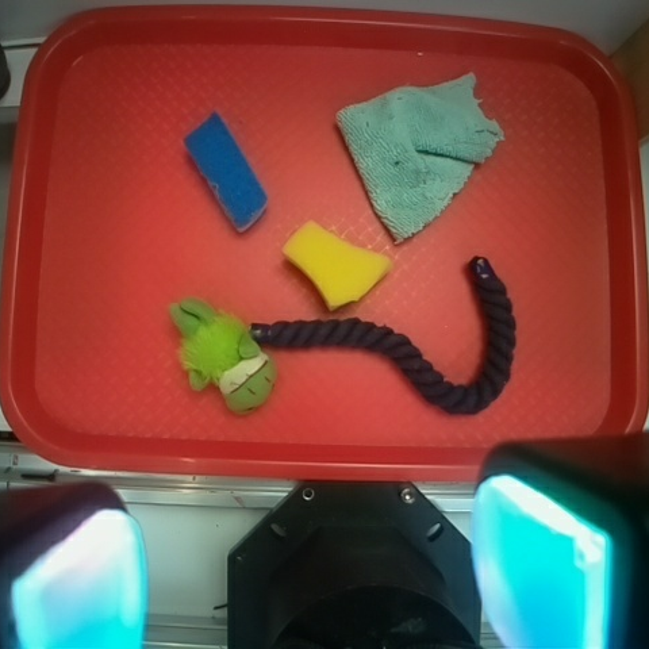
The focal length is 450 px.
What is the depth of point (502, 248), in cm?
27.4
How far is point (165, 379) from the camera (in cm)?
26.5
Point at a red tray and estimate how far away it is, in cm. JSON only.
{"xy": [47, 271], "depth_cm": 27.0}
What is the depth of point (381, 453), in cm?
25.7
